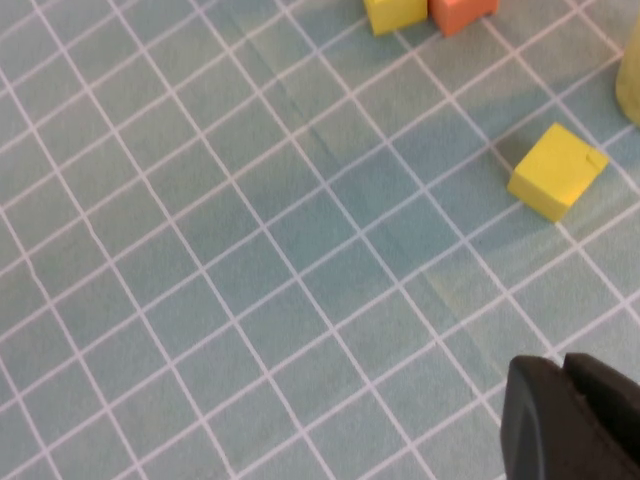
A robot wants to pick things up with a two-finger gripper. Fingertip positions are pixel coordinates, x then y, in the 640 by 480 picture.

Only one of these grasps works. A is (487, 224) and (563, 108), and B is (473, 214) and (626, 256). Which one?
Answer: A

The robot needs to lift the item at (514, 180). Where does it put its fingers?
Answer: [[510, 153], [595, 211]]

